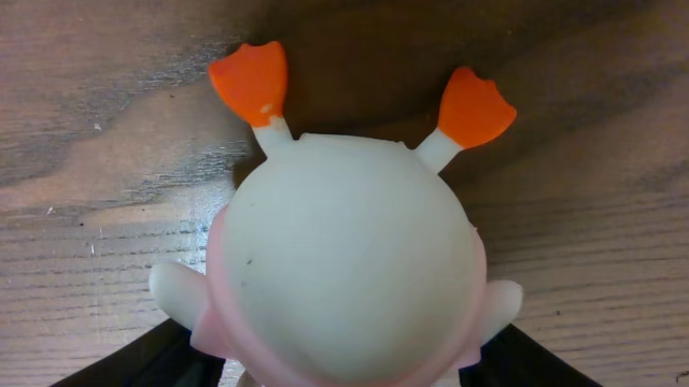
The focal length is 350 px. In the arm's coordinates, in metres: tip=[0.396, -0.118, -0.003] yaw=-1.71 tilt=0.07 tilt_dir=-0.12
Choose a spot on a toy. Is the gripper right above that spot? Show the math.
Toy: pixel (346, 281)
Where the gripper would land: (340, 299)
Gap right in the picture: about 0.001 m
Gap up in the picture: about 0.035 m
Picture right, in the arm's axes = (cos(yaw), sin(yaw)) = (cos(-1.71), sin(-1.71)) = (-0.139, -0.990)
Picture up, in the arm's axes = (-sin(yaw), cos(yaw)) = (0.990, -0.139)
Move = gap right * picture right + gap up * picture up = 0.001 * (-0.139, -0.990) + 0.035 * (0.990, -0.139) = (0.035, -0.006) m
Goal = tip + move = (0.396, -0.118) + (0.035, -0.006) = (0.431, -0.124) m
Length of the move = sqrt(0.035^2 + (-0.006)^2) = 0.036 m
Lined up (within 0.02 m)? 0.036 >= 0.02, so no
